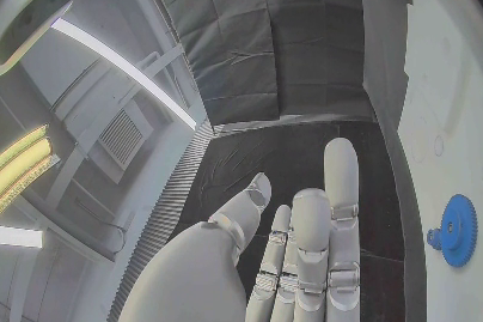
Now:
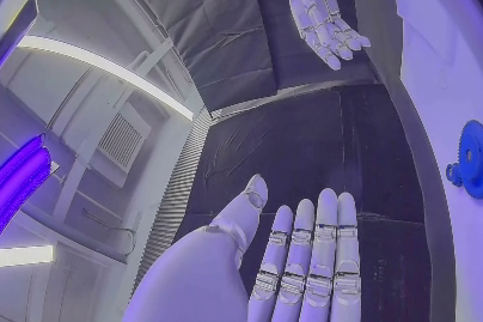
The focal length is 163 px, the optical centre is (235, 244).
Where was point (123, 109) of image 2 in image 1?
[128, 106]
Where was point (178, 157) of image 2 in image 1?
[177, 164]
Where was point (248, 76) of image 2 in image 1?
[253, 97]
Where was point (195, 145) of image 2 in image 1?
[194, 155]
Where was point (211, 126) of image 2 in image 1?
[211, 139]
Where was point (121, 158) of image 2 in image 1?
[120, 154]
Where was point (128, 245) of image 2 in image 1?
[118, 243]
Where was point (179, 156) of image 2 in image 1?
[178, 163]
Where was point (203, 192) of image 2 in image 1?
[198, 203]
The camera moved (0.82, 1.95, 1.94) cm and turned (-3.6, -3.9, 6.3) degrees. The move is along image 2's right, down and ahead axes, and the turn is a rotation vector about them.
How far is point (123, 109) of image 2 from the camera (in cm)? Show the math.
Match in image 1: (128, 106)
Lens distortion: too large to triangulate
Estimated depth ≈ 135.6 cm
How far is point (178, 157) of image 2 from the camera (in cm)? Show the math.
Match in image 1: (177, 164)
Lens distortion: too large to triangulate
Estimated depth ≈ 154.1 cm
